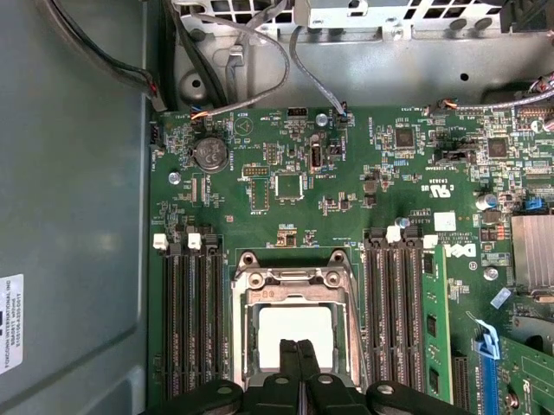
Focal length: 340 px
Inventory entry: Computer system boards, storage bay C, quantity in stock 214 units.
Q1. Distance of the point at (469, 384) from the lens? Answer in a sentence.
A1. The camera is 7.9 in from the point at (469, 384).

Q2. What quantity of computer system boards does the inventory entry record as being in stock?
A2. 214 units

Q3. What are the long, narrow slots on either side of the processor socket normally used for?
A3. Holding memory modules

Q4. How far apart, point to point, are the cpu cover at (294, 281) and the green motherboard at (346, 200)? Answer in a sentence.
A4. That's roughly 2.3 in.

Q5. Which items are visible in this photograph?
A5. The photograph shows a circuit board with a processor socket, memory slots, a coin cell battery and cables inside a metal case, with a black gripper at the lower edge.

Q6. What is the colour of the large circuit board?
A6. Green

